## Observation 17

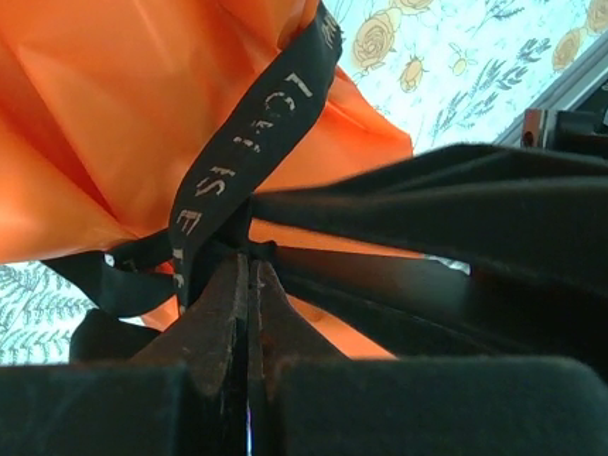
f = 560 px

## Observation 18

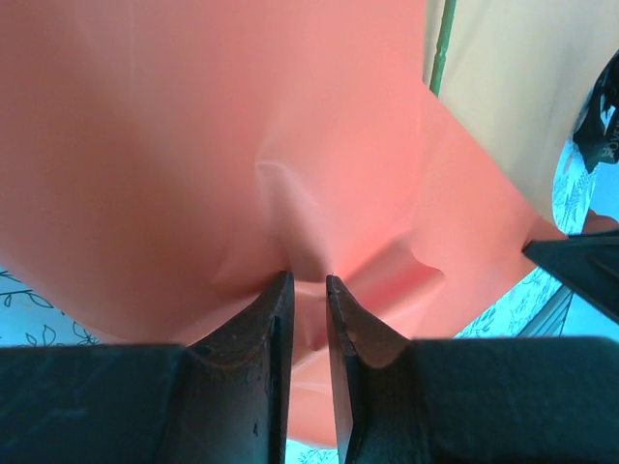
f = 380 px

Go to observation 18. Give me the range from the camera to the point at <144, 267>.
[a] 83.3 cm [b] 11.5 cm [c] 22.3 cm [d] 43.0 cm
[b] 11.5 cm
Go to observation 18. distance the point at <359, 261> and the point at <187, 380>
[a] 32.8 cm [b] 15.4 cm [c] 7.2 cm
[b] 15.4 cm
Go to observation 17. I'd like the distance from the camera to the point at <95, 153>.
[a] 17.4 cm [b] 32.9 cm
[a] 17.4 cm
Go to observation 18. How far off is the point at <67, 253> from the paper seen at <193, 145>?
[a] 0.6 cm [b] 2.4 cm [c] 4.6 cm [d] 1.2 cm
[c] 4.6 cm
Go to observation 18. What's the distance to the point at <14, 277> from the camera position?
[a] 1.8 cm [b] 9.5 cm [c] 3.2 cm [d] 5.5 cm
[b] 9.5 cm
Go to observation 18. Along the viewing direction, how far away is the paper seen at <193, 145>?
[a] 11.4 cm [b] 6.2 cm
[a] 11.4 cm
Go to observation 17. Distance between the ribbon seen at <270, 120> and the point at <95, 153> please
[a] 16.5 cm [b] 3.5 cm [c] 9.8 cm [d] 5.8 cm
[d] 5.8 cm
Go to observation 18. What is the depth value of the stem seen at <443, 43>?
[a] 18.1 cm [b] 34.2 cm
[a] 18.1 cm
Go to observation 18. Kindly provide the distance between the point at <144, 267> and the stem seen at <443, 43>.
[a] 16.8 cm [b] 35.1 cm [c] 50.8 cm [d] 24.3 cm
[a] 16.8 cm
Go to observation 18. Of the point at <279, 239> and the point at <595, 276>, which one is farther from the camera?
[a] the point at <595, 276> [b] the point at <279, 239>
[a] the point at <595, 276>
